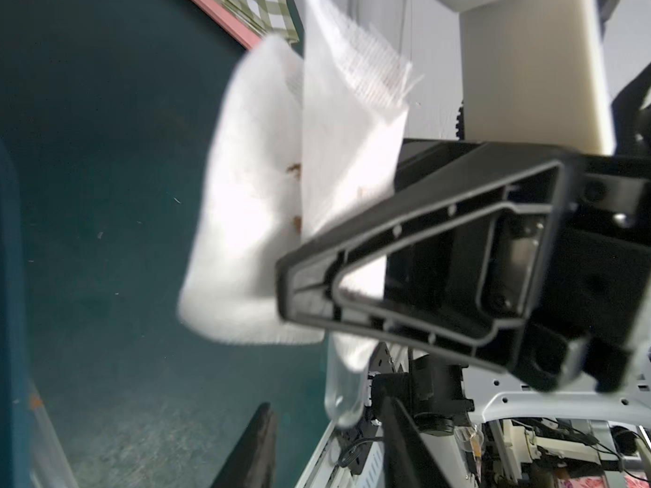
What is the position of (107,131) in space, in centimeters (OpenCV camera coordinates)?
(-17.3, -8.4, 25.3)

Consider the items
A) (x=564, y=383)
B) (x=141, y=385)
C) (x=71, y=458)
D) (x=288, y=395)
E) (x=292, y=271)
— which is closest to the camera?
(x=292, y=271)

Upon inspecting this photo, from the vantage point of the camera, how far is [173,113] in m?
0.31

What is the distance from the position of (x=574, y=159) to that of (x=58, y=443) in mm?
275

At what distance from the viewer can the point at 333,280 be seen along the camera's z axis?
0.07 metres

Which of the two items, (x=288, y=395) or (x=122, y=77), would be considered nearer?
(x=122, y=77)

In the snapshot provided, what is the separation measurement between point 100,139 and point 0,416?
18.9cm

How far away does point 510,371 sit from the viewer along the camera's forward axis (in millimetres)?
97

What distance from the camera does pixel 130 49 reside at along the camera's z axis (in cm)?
28.8

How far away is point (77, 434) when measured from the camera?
191 mm

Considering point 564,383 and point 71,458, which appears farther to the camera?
point 71,458

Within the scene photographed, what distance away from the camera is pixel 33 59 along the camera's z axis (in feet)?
0.73

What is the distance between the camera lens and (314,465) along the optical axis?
0.35 metres

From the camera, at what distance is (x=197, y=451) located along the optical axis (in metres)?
0.25

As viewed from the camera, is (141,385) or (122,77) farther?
(122,77)

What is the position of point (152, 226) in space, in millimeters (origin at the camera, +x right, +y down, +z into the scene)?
(-144, -14, 263)

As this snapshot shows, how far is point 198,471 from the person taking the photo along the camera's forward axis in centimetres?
24.4

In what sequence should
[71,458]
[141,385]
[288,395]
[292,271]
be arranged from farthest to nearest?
[288,395]
[141,385]
[71,458]
[292,271]

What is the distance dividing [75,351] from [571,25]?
0.28m

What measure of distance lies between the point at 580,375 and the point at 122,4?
41.2 centimetres

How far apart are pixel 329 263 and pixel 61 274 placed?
216mm

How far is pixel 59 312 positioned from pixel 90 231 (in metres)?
0.06

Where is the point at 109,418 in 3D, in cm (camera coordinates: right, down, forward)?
(-14.1, 10.7, 20.6)
